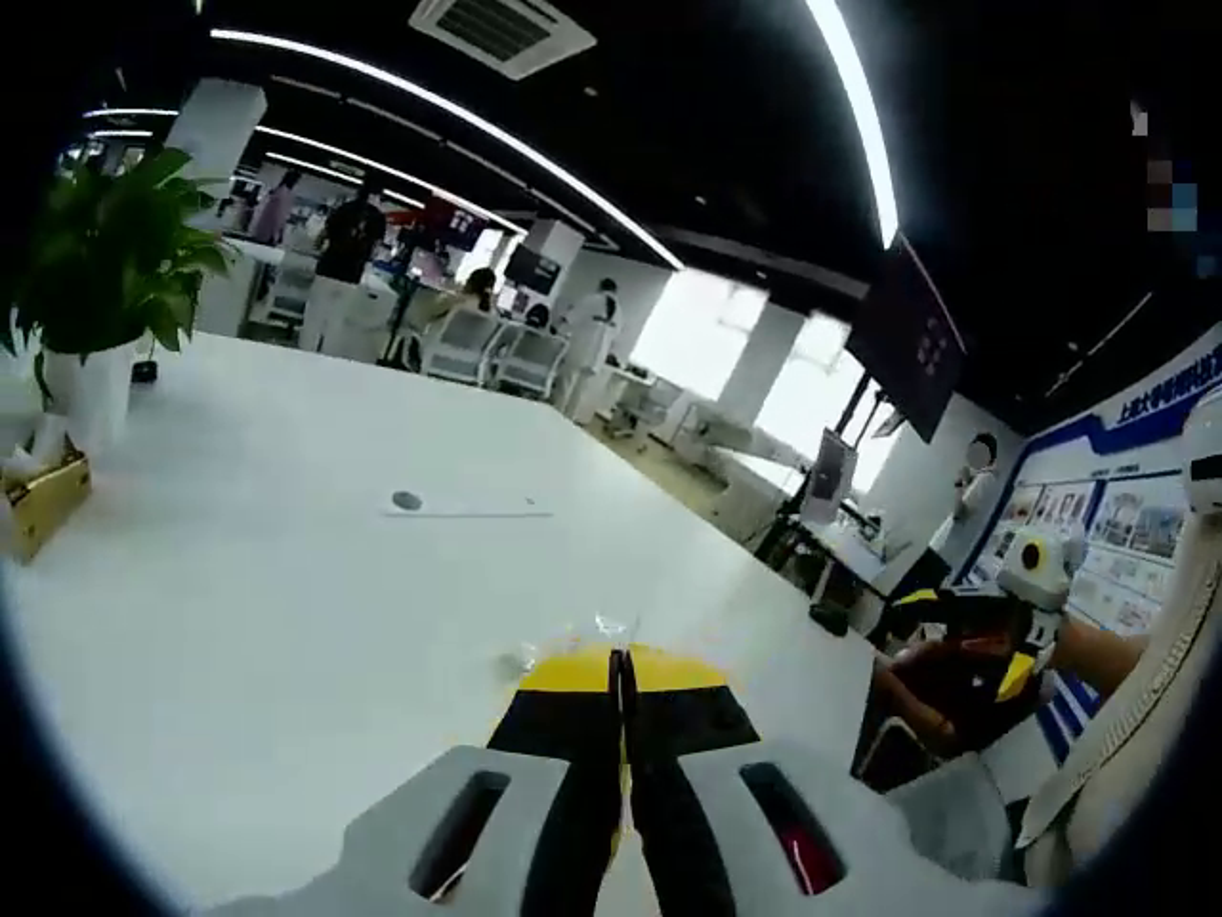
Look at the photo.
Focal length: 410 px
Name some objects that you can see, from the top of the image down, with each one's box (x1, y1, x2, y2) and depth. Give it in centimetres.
1. black monitor: [418, 197, 487, 252], 266.4 cm
2. black monitor: [846, 235, 964, 443], 78.8 cm
3. black monitor: [504, 245, 561, 296], 342.4 cm
4. white office chair: [420, 308, 502, 386], 251.6 cm
5. white office chair: [495, 325, 569, 401], 327.2 cm
6. white office chair: [613, 378, 684, 453], 498.4 cm
7. white desk: [806, 525, 886, 604], 93.2 cm
8. small black object: [810, 604, 848, 636], 68.3 cm
9. clear plastic wrapper: [500, 615, 640, 678], 33.1 cm

